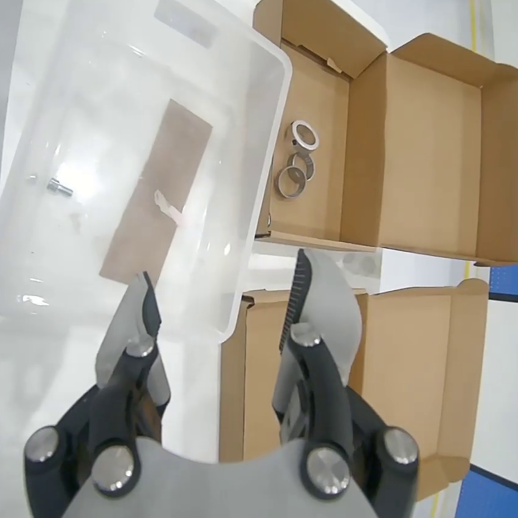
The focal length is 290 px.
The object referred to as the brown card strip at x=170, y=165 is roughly 21.4 centimetres long.
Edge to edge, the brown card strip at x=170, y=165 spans 6.0 centimetres.
